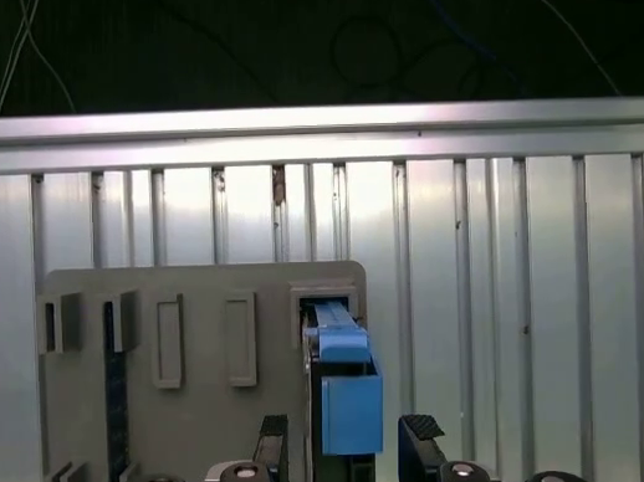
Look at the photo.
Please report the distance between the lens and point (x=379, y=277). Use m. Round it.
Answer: Point (x=379, y=277) sits about 0.33 m away.
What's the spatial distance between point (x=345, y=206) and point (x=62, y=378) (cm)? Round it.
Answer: Around 21 cm.
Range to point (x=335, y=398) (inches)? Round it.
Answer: 6 in from the camera.
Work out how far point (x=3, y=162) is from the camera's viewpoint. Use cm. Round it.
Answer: 32 cm.
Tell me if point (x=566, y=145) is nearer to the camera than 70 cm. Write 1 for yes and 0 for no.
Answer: 1
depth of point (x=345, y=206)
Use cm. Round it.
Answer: I'd estimate 33 cm.
